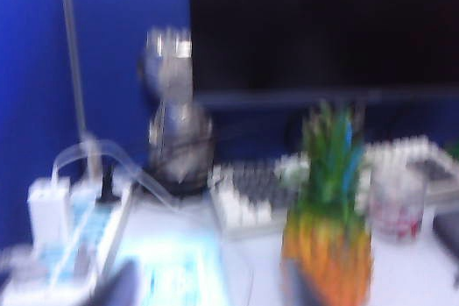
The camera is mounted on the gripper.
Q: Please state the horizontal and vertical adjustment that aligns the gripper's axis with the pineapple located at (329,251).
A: 0.088 m to the right, 0.246 m down.
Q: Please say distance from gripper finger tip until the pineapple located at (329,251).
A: 0.339 m.
